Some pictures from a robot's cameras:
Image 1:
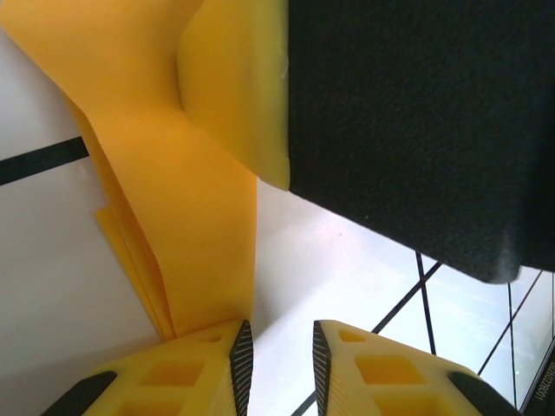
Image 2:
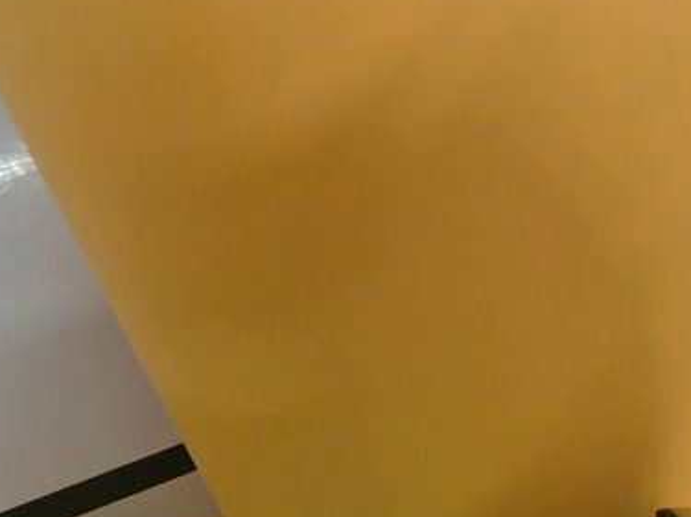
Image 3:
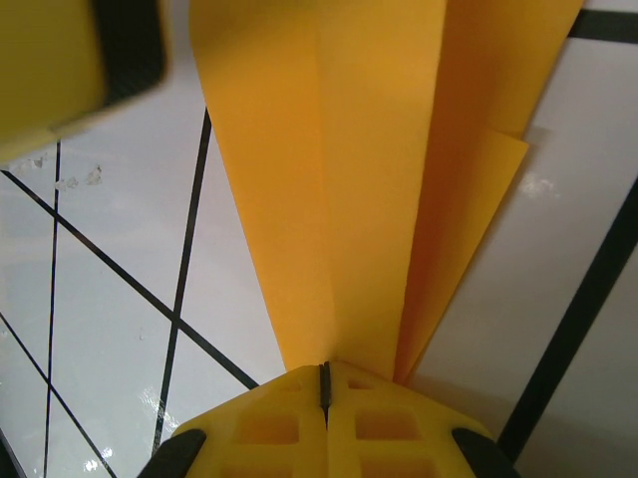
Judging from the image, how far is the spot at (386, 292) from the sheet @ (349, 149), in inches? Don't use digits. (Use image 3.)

One inch.

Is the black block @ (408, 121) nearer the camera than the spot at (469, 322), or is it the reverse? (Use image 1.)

The black block @ (408, 121).

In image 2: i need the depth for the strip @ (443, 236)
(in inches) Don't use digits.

Three inches.

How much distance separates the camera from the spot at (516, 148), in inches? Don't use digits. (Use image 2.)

Three inches.

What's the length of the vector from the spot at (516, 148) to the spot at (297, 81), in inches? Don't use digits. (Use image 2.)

One inch.

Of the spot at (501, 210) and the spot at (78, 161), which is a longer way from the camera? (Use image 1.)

The spot at (78, 161).

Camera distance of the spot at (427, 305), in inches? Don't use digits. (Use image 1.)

Six inches.

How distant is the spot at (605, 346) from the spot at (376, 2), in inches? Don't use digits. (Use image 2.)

Two inches.

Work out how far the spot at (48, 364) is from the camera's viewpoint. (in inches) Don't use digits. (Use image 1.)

Three inches.

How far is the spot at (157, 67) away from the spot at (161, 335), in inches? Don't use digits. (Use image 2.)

One inch.

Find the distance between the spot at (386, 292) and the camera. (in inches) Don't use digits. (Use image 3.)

Three inches.

